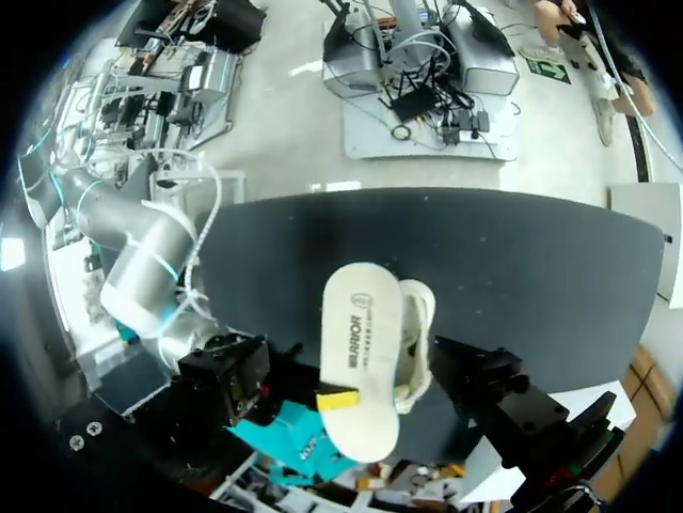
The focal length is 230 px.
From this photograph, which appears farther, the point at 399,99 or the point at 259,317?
the point at 399,99

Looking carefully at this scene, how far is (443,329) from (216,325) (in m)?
0.34

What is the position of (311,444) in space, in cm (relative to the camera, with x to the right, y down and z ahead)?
(-8.1, 40.5, 38.0)

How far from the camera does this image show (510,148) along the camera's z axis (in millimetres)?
664

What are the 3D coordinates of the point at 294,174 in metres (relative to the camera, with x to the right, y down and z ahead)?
(-0.297, -0.489, 1.170)

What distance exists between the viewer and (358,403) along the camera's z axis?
0.19 m

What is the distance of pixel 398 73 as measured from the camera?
0.66 m

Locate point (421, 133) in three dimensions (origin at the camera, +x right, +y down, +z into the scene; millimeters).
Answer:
(314, -550, 811)

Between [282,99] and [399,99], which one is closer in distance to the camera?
[399,99]

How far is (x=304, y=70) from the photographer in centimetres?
98.8

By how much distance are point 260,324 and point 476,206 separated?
0.50 meters

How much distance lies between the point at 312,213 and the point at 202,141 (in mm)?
1769

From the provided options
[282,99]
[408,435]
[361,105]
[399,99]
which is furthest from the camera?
[282,99]

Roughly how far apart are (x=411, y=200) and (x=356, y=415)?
0.917 feet

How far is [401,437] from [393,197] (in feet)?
1.78

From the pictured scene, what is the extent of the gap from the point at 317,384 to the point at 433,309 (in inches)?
8.34

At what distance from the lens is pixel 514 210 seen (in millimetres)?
245

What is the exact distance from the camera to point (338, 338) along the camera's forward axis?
0.18 m

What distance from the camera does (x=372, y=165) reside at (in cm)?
99.3

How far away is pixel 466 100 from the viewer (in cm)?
67.0

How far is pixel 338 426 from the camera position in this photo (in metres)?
0.20

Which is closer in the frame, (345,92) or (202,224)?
(202,224)

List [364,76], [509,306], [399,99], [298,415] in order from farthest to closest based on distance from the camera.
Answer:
1. [399,99]
2. [364,76]
3. [298,415]
4. [509,306]
